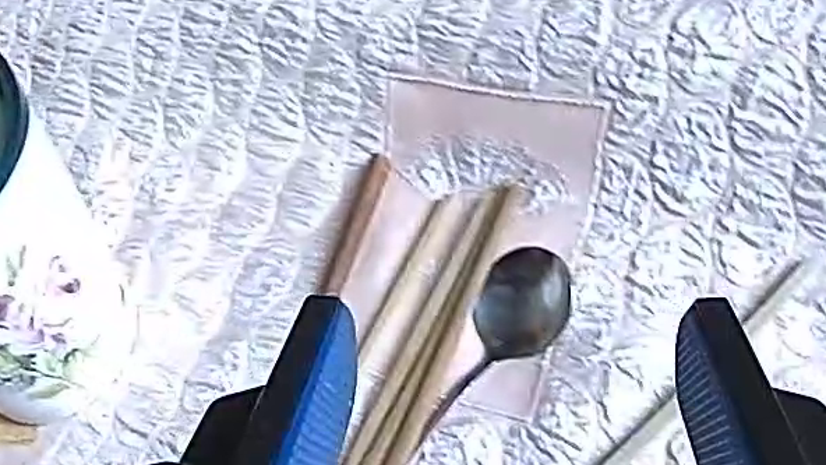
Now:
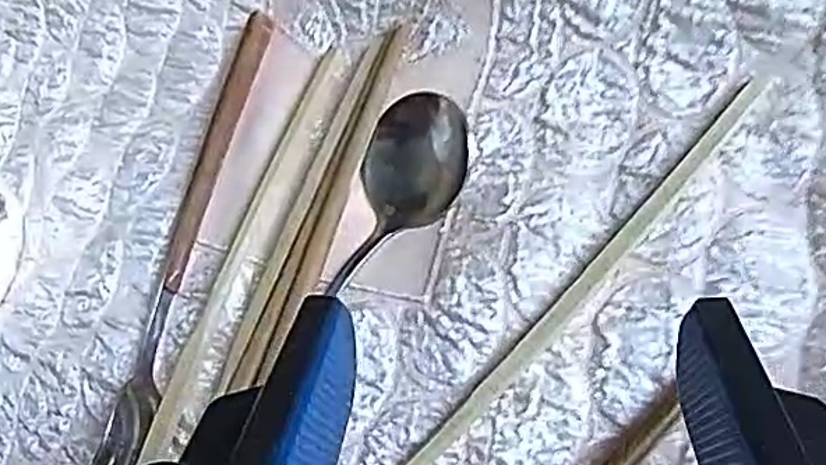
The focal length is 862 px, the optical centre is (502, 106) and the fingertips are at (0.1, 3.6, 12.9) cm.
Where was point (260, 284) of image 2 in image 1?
[381, 395]
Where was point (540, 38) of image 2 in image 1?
[633, 209]
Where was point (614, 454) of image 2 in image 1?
out of view
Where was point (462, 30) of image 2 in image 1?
[566, 195]
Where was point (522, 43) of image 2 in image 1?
[617, 212]
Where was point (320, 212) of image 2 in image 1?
[439, 340]
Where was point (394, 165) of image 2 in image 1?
[509, 307]
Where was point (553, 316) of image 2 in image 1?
[635, 440]
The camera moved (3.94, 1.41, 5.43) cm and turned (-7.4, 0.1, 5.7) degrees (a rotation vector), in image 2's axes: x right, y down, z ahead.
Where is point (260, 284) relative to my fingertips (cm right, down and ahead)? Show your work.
Same point in image 1: (381, 395)
Lens distortion: small
With the camera's turn undone = (381, 395) rotated by (7.4, -0.1, -5.7) degrees = (407, 286)
Parallax in x = 407 - 260 = 147 px
Pixels from centre = 407 - 502 = -95 px
Depth = (focal length * move right - pixels from centre * move ahead) / parallax = (862 * 3.94 - (-95) * 5.43) / 147 = (3396.28 - (-515.85)) / 147 = 3912.13 / 147 = 26.6 cm
Right of the camera ≈ -7.8 cm
Down from the camera ≈ 5.8 cm
Offset = (right, down, depth) - fingertips = (-7.8, 5.8, 26.6) - (0.1, 3.6, 12.9) = (-7.9, 2.2, 13.7) cm
Between the fingers? no
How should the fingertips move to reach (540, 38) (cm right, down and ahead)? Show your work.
Same point in image 1: (633, 209)
Lens distortion: small
With the camera's turn undone = (633, 209) rotated by (7.4, -0.1, -5.7) degrees = (635, 84)
Parallax in x = 635 - 540 = 95 px
Pixels from centre = 635 - 502 = 133 px
Depth = (focal length * move right - pixels from centre * move ahead) / parallax = (862 * 3.94 - 133 * 5.43) / 95 = (3396.28 - 722.19) / 95 = 2674.09 / 95 = 28.1 cm
Right of the camera = (x - centre x) * depth / focal length = (540 - 502) * 28.1 / 862 = 1.2 cm
Down from the camera = (y - centre y) * depth / focal length = (38 - 106) * 28.1 / 862 = -2.2 cm
Offset = (right, down, depth) - fingertips = (1.2, -2.2, 28.1) - (0.1, 3.6, 12.9) = (1.1, -5.8, 15.2) cm
Between the fingers? no
